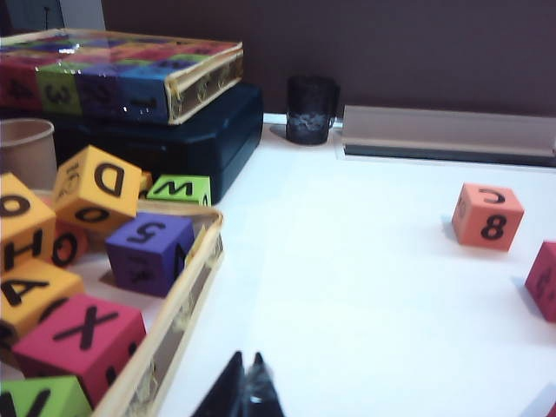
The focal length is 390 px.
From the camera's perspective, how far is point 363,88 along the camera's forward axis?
0.684 m

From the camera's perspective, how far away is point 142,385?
229mm

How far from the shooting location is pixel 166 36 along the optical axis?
2.174 ft

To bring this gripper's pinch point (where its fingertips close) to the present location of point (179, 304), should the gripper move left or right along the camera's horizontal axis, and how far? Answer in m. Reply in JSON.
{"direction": "left", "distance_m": 0.063}

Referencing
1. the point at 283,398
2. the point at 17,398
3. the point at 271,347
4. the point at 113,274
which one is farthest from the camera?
the point at 113,274

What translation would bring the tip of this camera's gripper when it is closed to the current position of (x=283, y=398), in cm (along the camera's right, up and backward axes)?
(0.8, -8.6, -16.4)

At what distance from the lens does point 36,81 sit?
44.0 cm

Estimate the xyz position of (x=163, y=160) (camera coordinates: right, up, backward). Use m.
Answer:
(-0.130, 0.053, -0.421)

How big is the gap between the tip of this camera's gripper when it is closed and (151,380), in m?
0.177

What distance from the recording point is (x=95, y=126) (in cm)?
43.1

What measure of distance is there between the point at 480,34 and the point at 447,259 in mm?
426

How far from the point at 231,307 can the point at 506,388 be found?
0.209 metres

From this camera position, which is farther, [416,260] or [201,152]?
[201,152]

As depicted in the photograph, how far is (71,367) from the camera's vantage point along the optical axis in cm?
20.9

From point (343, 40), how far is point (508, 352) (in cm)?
52.3

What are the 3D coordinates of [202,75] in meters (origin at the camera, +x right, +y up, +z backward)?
(-0.103, 0.168, -0.493)

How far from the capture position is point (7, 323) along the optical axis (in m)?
0.242

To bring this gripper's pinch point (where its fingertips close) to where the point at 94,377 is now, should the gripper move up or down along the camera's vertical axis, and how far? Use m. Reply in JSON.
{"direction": "down", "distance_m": 0.053}

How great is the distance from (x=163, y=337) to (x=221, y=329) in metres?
0.065

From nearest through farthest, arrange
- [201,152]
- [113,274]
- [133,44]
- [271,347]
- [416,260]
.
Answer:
[271,347]
[113,274]
[416,260]
[201,152]
[133,44]

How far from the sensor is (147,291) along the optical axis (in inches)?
13.06

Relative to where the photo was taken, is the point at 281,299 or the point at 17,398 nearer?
the point at 17,398

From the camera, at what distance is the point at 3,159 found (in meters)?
0.373

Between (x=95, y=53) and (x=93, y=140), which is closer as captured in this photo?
(x=93, y=140)

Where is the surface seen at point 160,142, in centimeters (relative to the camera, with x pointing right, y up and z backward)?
(-13.2, 7.1, -41.6)

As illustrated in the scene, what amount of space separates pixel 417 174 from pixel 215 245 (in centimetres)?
34.7

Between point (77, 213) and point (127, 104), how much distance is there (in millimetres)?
162
